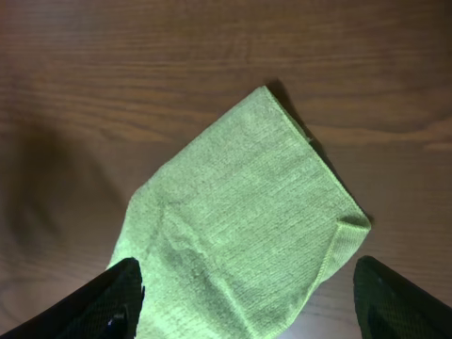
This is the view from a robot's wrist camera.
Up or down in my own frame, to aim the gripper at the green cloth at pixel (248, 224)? down
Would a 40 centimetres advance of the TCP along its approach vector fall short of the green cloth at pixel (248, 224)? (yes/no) no
